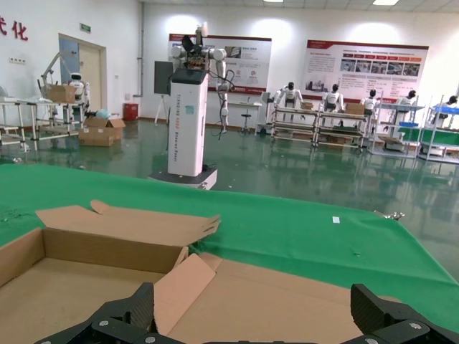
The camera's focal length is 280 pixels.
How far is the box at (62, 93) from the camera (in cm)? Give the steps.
Actual size ≈ 42.5 cm
Endpoints: (47, 93), (74, 93)
Size in pixels = 74 − 47 = 27 px
Distance = focal length × actual size ÷ size in pixels = 280 × 42.5 ÷ 27 = 440.7 cm
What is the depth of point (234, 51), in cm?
638.2
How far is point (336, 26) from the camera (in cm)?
596.5
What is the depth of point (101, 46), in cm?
594.6
